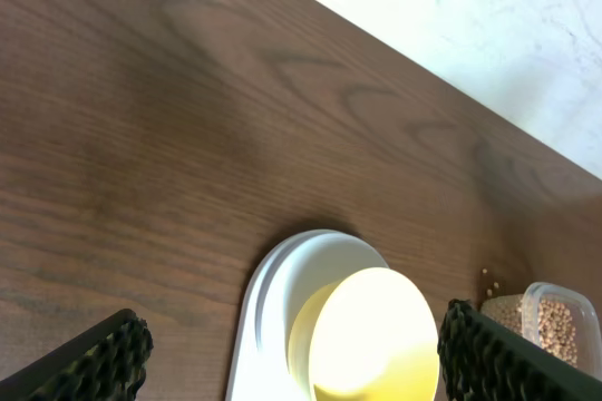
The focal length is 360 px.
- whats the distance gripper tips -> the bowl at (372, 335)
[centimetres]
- 20.7 cm
